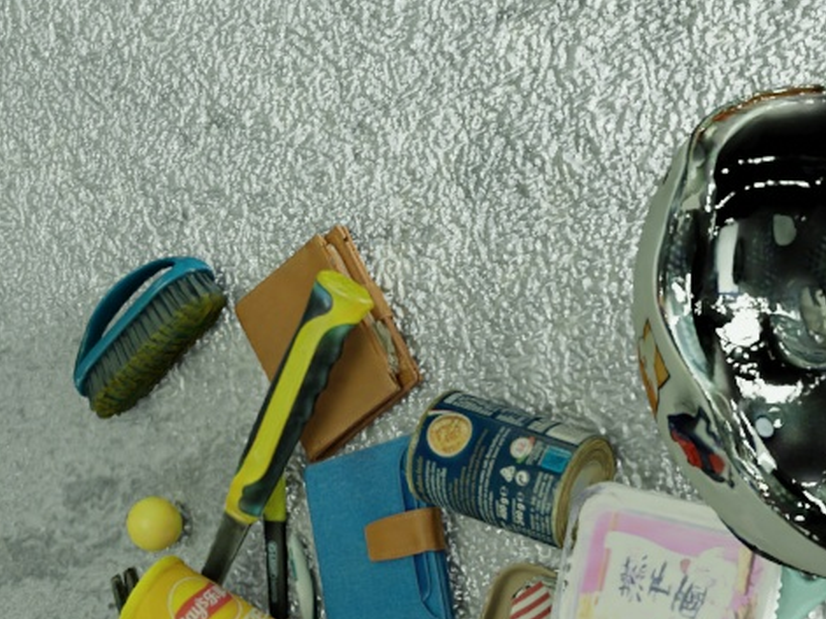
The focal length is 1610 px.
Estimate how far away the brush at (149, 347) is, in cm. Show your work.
Edges: (204, 261), (81, 394)
Real span across the line of sight ≈ 13.3 cm
Apparent span = √((204 - 81)² + (394 - 261)²) = 181 px
Distance from the camera = focal length × real span / apparent span = 1610 × 13.3 / 181 = 118.3 cm
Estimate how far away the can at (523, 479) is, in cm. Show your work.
Edges: (421, 417), (613, 478)
Real span across the line of sight ≈ 12.6 cm
Apparent span = √((613 - 421)² + (478 - 417)²) = 201 px
Distance from the camera = focal length × real span / apparent span = 1610 × 12.6 / 201 = 100.9 cm
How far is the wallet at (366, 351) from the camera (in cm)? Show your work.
Edges: (285, 260), (366, 426)
Real span across the line of sight ≈ 12.8 cm
Apparent span = √((366 - 285)² + (426 - 260)²) = 185 px
Distance from the camera = focal length × real span / apparent span = 1610 × 12.8 / 185 = 111.4 cm
